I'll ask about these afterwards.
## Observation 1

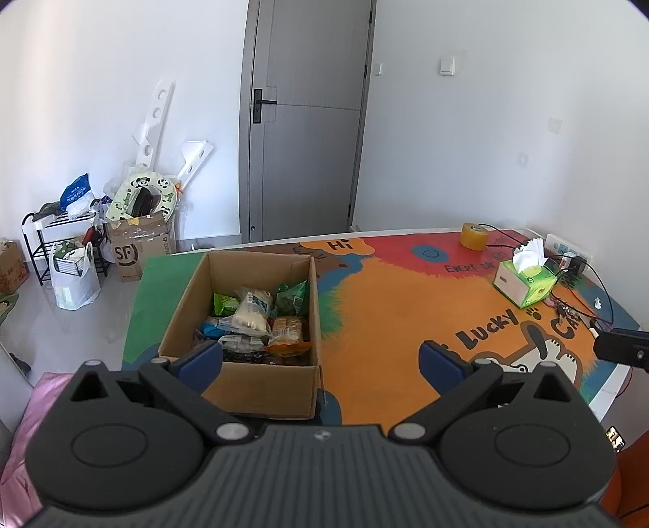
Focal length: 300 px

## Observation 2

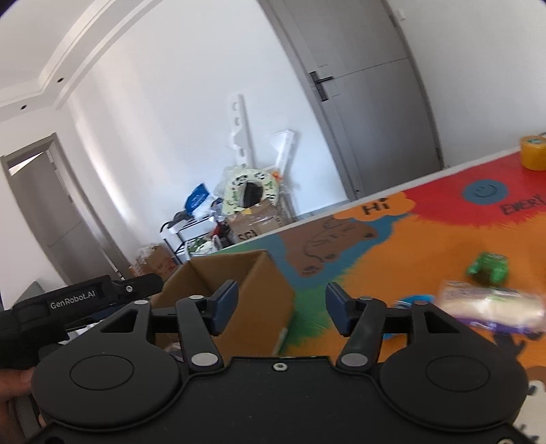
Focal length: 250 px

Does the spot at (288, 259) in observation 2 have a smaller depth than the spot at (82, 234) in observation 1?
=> Yes
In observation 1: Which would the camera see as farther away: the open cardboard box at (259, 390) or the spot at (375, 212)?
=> The spot at (375, 212)
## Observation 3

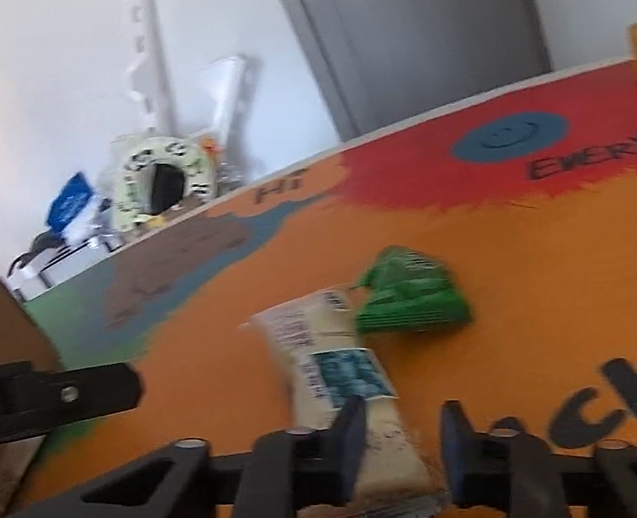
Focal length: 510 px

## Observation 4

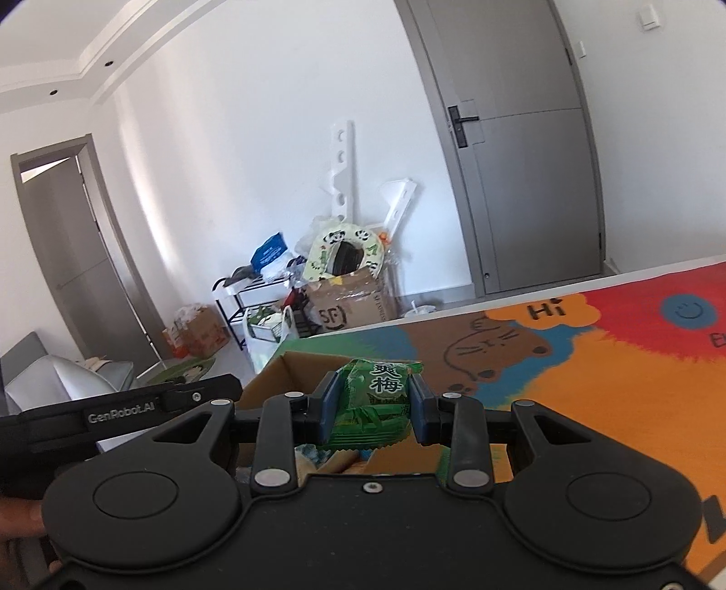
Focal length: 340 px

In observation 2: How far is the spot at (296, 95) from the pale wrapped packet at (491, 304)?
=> 1.8 metres
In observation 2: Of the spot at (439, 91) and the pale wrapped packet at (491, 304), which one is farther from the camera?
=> The spot at (439, 91)
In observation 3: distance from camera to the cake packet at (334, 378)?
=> 0.2 metres
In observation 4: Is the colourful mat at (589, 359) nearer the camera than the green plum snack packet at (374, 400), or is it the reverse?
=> The green plum snack packet
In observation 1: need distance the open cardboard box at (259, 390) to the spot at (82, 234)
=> 2.0 metres
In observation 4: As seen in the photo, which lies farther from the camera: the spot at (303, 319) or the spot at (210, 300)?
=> The spot at (210, 300)
